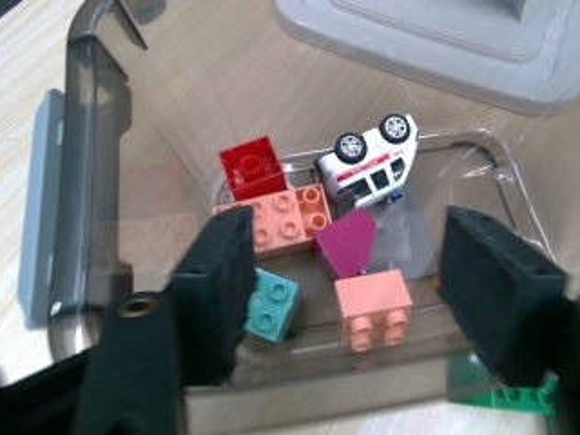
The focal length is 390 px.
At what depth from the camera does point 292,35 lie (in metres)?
0.303

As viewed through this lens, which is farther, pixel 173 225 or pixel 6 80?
pixel 6 80

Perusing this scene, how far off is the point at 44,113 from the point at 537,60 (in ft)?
1.003

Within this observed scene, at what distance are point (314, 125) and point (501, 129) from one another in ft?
0.424

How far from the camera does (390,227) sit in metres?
0.238

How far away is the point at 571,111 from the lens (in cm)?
26.4

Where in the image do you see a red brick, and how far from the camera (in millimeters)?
[252,164], 238 millimeters

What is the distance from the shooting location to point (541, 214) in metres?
0.238

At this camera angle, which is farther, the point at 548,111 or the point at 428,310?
the point at 548,111

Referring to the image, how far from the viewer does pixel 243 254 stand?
93 mm

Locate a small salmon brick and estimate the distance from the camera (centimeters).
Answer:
(370, 305), 17.9 centimeters

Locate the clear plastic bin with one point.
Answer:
[86,136]

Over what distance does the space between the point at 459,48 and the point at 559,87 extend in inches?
2.89

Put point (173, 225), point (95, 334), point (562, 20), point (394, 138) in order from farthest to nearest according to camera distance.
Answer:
point (562, 20) > point (394, 138) > point (173, 225) > point (95, 334)

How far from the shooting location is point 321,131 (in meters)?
0.271

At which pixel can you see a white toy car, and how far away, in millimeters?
(367, 167), 212 millimeters

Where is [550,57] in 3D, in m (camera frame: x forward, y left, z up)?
(0.272, -0.189, 0.117)

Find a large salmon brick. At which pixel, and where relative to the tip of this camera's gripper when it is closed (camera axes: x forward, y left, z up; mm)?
(283, 218), offset (108, 20, 7)

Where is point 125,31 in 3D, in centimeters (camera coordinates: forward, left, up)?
(15.5, 6.3, 7.2)

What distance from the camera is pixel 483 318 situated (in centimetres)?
8.1

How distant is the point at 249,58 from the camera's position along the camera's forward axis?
0.981ft

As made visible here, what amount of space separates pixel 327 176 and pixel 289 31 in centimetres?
15.0

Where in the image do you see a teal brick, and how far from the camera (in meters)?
(270, 305), 0.203 meters
